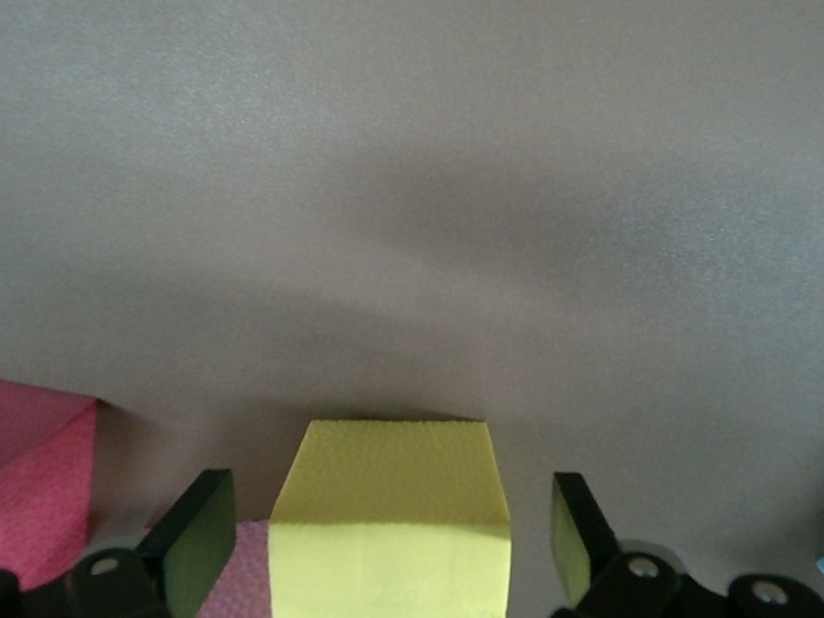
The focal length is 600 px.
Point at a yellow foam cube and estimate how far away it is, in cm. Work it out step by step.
Location: (388, 535)
Opposite edges: (269, 534), (509, 534)
Span in the image = 509 - 269 = 240 px
Real span ~ 5.9 cm
Distance = focal length * real span / span in the image = 600 * 5.9 / 240 = 14.8 cm
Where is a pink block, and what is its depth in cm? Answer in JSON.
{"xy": [13, 443], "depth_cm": 16.8}
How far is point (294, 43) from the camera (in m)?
0.178
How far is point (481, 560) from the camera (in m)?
0.148
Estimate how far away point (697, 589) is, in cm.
10.9
